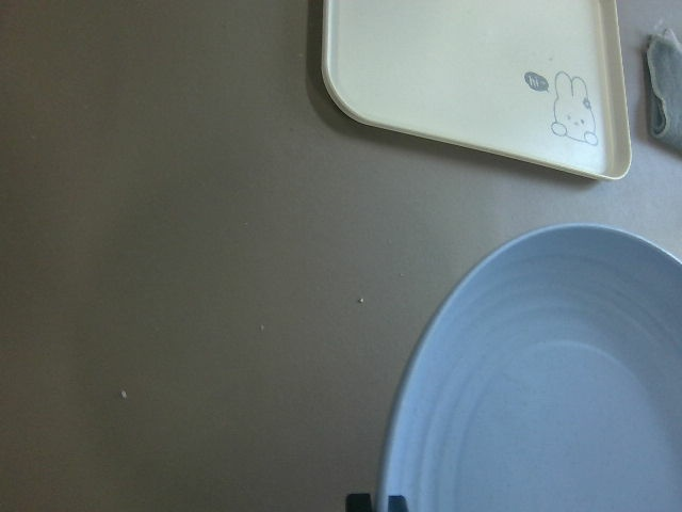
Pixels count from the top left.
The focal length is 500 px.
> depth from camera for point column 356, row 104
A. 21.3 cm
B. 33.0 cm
B.
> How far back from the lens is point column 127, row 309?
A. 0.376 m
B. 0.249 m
B.
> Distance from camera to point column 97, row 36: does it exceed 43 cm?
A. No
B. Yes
A.
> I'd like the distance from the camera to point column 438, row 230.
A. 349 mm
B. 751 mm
A.
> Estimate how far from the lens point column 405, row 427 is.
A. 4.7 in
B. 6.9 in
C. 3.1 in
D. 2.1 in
B.
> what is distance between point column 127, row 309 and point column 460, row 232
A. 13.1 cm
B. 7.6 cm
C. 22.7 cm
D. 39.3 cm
C.
